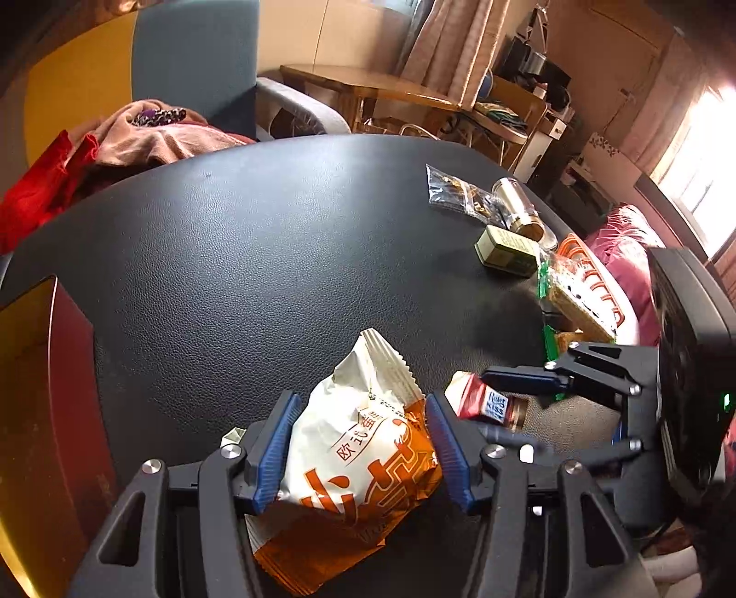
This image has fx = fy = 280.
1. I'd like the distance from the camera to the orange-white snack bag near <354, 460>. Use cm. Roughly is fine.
9cm
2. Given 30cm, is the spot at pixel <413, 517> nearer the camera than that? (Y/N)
Y
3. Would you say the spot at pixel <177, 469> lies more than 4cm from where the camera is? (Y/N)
Y
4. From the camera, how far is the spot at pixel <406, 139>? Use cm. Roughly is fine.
42cm
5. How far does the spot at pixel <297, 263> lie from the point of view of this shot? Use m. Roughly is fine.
0.21m
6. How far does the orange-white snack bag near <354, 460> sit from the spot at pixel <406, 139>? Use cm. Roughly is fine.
50cm
